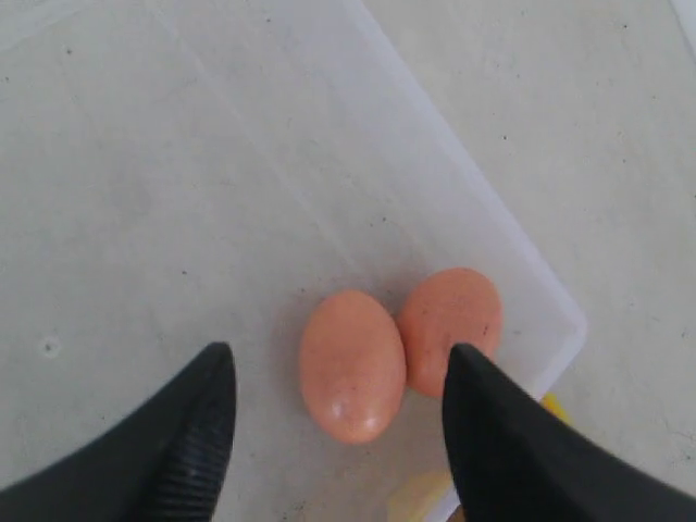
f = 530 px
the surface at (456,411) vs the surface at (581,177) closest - the surface at (456,411)
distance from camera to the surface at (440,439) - 256 mm
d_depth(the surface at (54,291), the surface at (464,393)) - 99 mm
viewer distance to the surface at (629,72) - 338 mm
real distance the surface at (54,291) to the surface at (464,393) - 166 mm
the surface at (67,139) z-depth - 212 mm
